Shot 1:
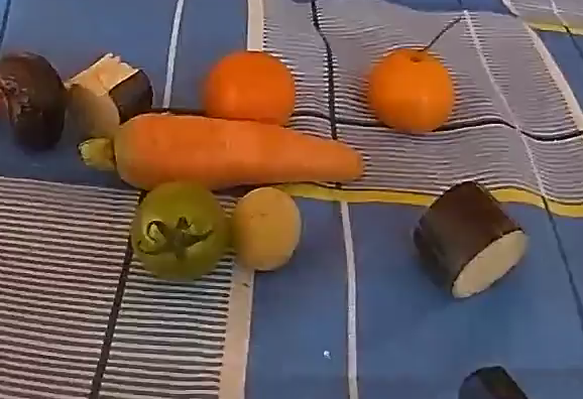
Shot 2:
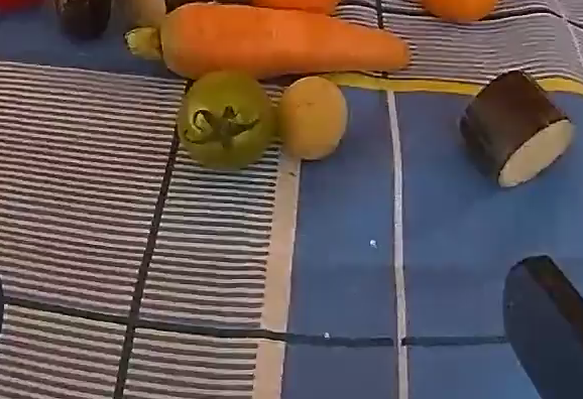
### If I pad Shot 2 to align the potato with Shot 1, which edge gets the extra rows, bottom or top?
top

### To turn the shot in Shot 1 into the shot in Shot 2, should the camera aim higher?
no

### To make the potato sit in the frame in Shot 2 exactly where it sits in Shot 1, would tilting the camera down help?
no

